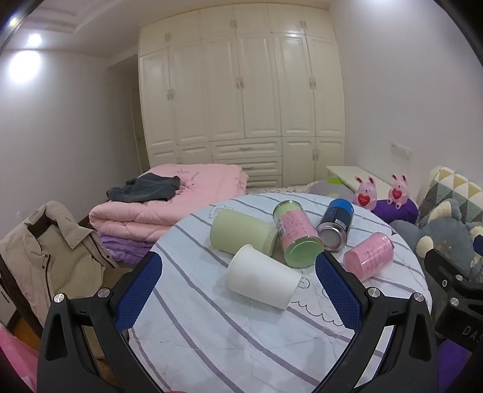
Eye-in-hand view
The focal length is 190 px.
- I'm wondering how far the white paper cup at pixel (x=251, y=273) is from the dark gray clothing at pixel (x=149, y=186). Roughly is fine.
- approximately 983 millimeters
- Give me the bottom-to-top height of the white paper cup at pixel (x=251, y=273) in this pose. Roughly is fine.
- approximately 64 millimeters
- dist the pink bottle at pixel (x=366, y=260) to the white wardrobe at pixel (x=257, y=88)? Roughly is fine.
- approximately 1915 millimeters
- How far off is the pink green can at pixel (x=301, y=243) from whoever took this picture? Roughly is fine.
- approximately 257 millimeters
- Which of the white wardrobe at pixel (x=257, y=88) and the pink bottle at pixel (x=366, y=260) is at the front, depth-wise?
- the pink bottle
